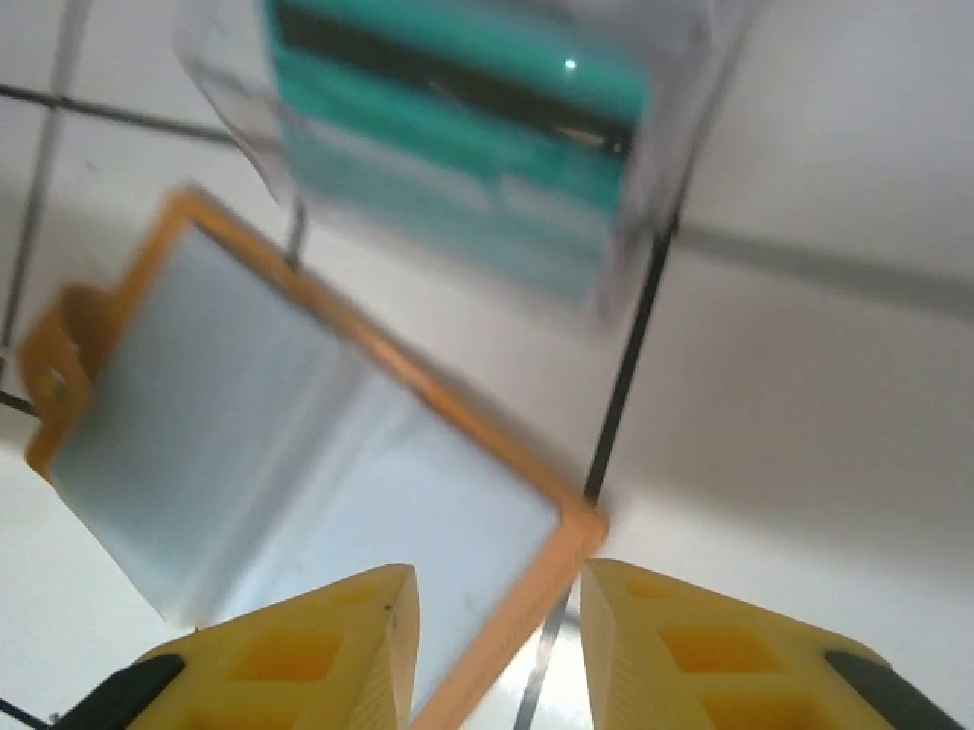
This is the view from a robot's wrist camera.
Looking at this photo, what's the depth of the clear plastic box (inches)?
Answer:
about 4.8in
